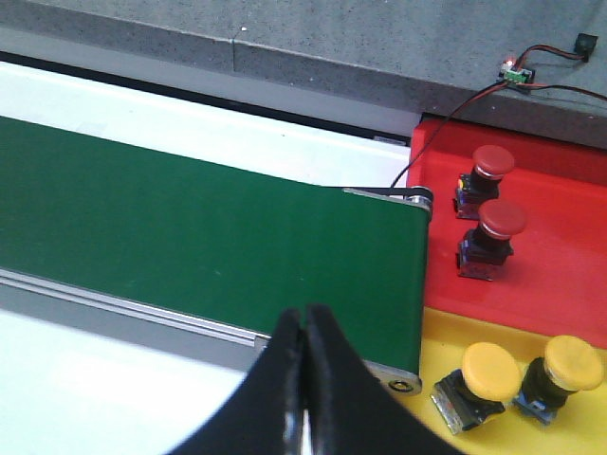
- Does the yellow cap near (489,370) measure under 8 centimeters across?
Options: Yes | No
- Yes
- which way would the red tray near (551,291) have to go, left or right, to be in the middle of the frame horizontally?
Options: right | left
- left
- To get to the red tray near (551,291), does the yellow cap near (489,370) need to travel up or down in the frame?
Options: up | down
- up
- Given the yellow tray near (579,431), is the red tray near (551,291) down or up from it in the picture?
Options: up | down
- up
